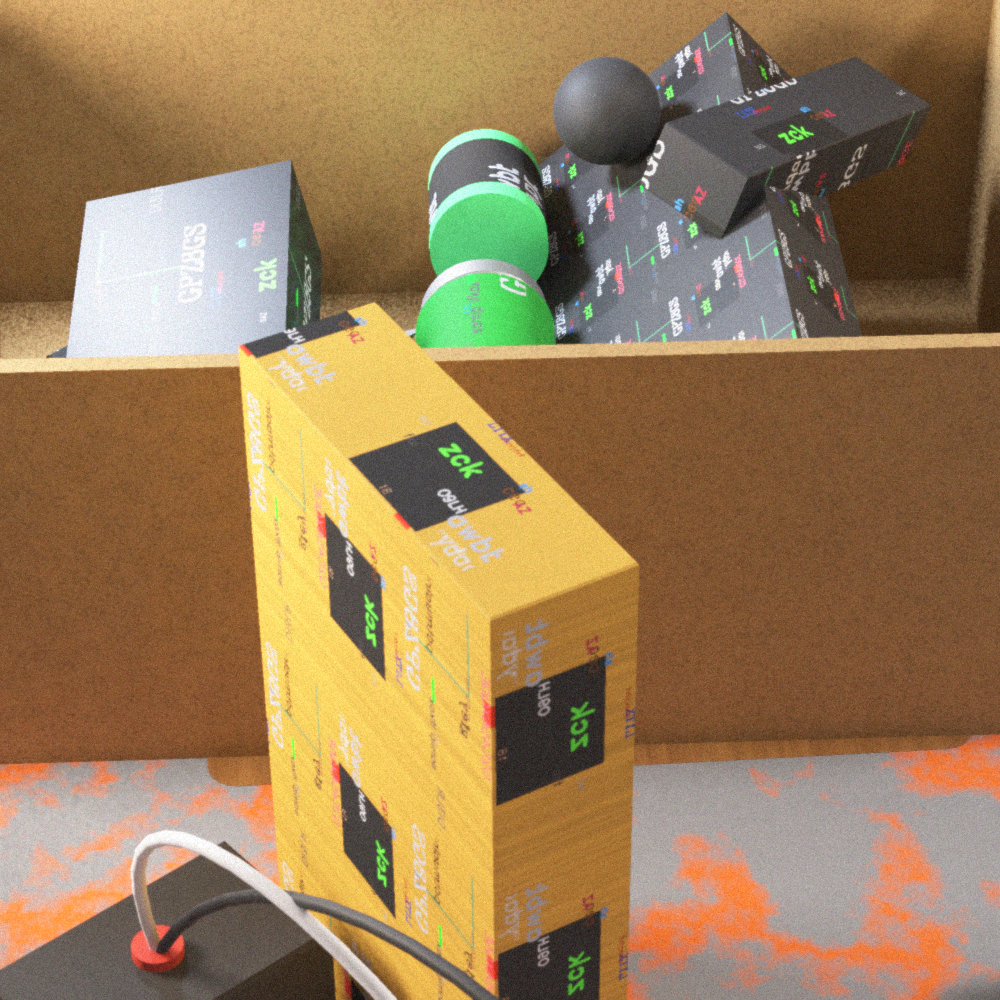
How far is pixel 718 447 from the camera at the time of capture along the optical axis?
1.213 m

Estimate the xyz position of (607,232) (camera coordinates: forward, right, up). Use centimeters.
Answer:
(143.6, 5.5, 13.7)

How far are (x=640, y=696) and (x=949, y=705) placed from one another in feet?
0.474

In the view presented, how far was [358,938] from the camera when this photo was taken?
3.675 feet

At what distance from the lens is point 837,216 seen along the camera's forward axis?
1602 millimetres

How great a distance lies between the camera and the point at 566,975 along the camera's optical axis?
101.9 cm

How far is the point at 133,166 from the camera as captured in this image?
1.566 metres

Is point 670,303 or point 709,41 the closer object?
point 670,303

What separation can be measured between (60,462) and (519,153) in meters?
0.373

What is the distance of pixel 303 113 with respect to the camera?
5.084 feet

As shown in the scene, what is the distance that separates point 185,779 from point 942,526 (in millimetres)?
365

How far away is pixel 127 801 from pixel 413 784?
1.029ft

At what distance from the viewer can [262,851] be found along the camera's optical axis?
4.137 feet

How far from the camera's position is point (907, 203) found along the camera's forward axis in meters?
1.598

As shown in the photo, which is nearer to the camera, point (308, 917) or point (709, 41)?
point (308, 917)

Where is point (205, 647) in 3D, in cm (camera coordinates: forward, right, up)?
(127.0, -13.3, -6.7)

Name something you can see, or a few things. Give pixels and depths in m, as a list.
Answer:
- box [438,672]: 0.953 m
- ball [606,111]: 1.427 m

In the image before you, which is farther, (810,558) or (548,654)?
(810,558)
